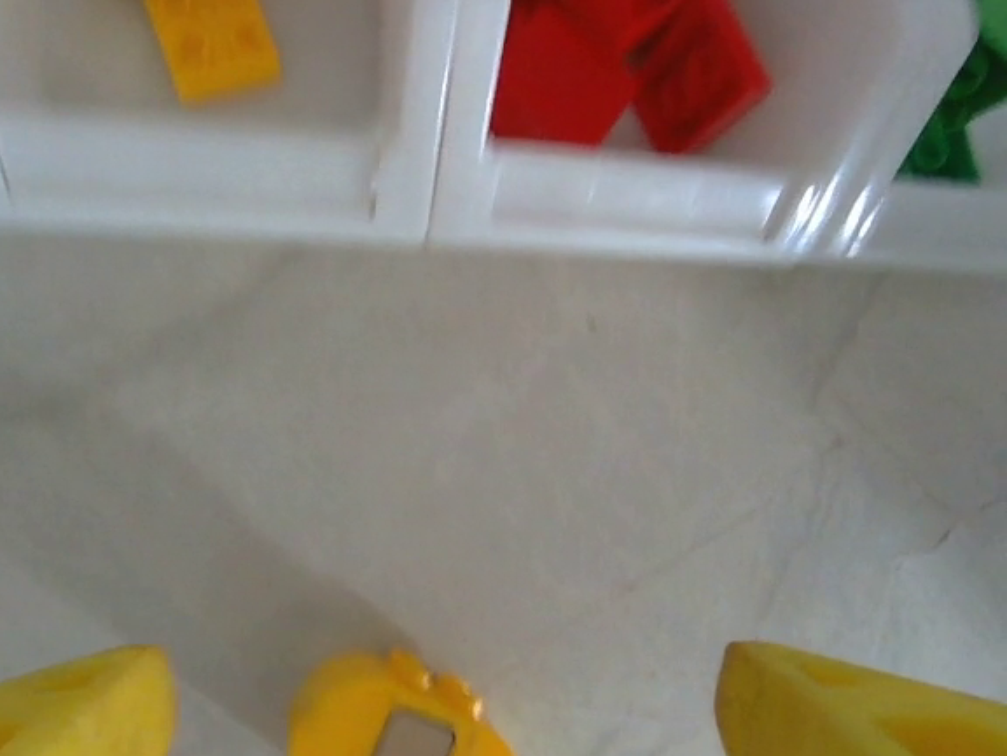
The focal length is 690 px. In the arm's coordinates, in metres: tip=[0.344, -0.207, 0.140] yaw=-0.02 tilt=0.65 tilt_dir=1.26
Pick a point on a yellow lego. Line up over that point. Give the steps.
Yellow lego: at (395, 753)
Spot straight below the gripper: (356, 603)
Offset right in the picture ≈ 0.007 m
Offset up in the picture ≈ -0.035 m
Picture right, in the arm's axes = (cos(yaw), sin(yaw)) = (cos(-0.02), sin(-0.02)) = (1.000, -0.020)
Picture up, in the arm's axes = (-sin(yaw), cos(yaw)) = (0.020, 1.000)
Move = offset right * picture right + offset up * picture up = 0.007 * (1.000, -0.020) + (-0.035) * (0.020, 1.000) = (0.006, -0.035) m
Target = tip + move = (0.344, -0.207) + (0.006, -0.035) = (0.350, -0.242) m
Distance to move = sqrt(0.006^2 + (-0.035)^2) = 0.036 m
Lined up already (within 0.02 m)? 0.036 >= 0.02, so no
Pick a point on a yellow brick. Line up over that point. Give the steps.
Yellow brick: at (215, 42)
Spot straight below the gripper: (356, 603)
Offset right in the picture ≈ -0.046 m
Offset up in the picture ≈ 0.164 m
Picture right, in the arm's axes = (cos(yaw), sin(yaw)) = (cos(-0.02), sin(-0.02)) = (1.000, -0.020)
Picture up, in the arm's axes = (-sin(yaw), cos(yaw)) = (0.020, 1.000)
Move = offset right * picture right + offset up * picture up = -0.046 * (1.000, -0.020) + 0.164 * (0.020, 1.000) = (-0.043, 0.165) m
Target = tip + move = (0.344, -0.207) + (-0.043, 0.165) = (0.301, -0.042) m
Distance to move = sqrt((-0.043)^2 + 0.165^2) = 0.171 m
Lined up already (within 0.02 m)? 0.171 >= 0.02, so no
